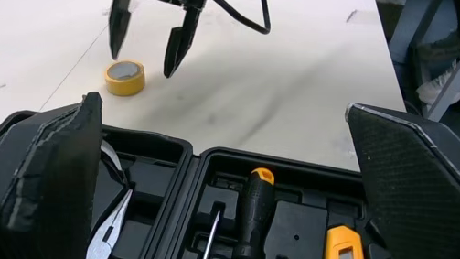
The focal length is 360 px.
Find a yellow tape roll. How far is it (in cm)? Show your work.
Position in the image: (125, 87)
Opposite edges: (104, 78), (144, 78)
Span in pixels = 144 - 104 = 40 px
Physical span ~ 4.4 cm
Depth = focal length * physical span / span in pixels = 360 * 4.4 / 40 = 39.6 cm
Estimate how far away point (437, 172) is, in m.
0.063
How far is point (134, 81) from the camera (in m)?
0.401
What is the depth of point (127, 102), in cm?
39.3
